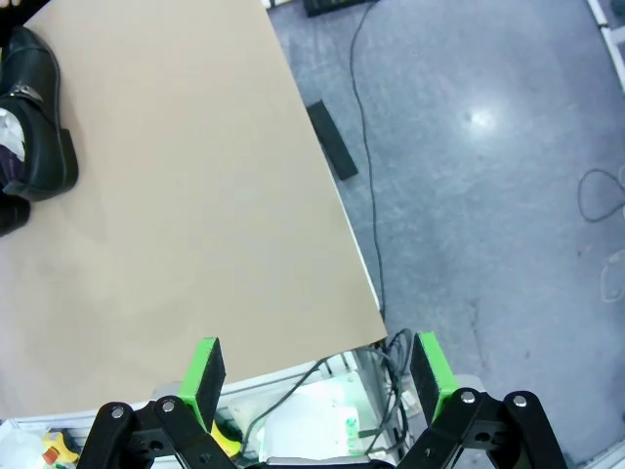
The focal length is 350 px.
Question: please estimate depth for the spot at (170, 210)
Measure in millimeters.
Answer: Roughly 374 mm.

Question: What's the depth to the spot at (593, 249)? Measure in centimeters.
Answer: Looks like 124.1 cm.

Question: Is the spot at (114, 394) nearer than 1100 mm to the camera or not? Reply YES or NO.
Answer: YES.

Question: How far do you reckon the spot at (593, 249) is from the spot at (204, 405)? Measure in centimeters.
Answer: Somewhere around 172.0 cm.

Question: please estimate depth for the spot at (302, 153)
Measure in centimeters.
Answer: Around 35.6 cm.

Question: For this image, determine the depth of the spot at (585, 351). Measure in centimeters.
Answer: 135.2 cm, roughly.

